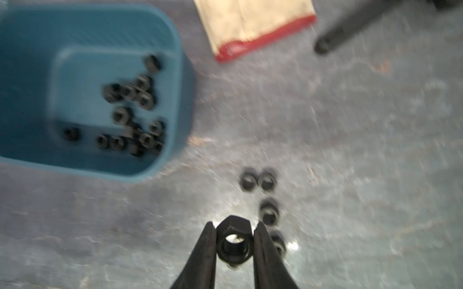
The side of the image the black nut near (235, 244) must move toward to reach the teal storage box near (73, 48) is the left.
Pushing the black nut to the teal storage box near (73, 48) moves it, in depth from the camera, farther
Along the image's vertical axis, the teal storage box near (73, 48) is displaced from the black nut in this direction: up.
